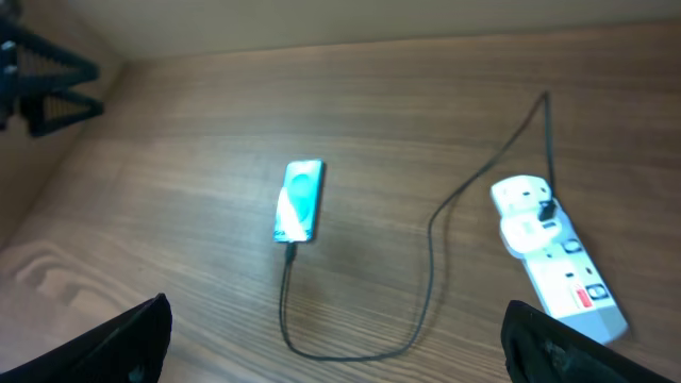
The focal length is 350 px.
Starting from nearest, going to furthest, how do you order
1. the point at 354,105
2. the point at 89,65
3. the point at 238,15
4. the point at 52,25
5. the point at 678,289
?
the point at 89,65
the point at 678,289
the point at 354,105
the point at 238,15
the point at 52,25

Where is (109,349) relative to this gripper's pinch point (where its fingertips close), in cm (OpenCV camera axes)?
(-4.7, -0.2, -2.5)

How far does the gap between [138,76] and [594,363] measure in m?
1.13

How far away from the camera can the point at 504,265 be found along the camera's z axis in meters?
0.43

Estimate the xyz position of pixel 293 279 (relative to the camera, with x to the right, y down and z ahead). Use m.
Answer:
(-0.066, 0.134, 0.522)

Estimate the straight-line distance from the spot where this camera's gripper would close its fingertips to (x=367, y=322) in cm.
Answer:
39.2

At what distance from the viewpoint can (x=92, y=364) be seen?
0.215 feet

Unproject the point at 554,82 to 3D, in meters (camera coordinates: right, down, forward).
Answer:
(0.331, -0.164, 0.519)

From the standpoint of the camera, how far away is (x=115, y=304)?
2.027 feet

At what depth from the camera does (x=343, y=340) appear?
1.502 feet

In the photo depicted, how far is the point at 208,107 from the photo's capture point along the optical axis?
77.9 cm

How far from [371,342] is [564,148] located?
370mm

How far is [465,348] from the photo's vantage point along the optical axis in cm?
40.7

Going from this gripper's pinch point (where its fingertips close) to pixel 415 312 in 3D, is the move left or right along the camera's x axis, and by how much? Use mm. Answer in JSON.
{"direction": "right", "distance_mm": 101}

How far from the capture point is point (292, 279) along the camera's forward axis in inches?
20.58

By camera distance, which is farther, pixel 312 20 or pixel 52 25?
pixel 52 25

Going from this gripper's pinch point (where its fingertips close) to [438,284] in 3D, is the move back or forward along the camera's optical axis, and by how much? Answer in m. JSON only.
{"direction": "forward", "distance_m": 0.354}

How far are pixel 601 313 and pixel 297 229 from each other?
1.305 feet

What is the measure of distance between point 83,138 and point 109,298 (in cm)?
50.4

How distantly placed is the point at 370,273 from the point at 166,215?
430mm

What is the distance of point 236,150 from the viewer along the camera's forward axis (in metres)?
0.69

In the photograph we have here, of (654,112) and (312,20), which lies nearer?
(654,112)

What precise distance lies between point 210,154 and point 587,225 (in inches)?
25.46

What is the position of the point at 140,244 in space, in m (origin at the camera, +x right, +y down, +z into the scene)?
(-0.379, 0.104, 0.663)

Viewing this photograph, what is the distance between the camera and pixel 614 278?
1.271ft

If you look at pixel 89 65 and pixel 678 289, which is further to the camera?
pixel 678 289

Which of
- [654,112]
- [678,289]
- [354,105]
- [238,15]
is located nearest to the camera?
[678,289]
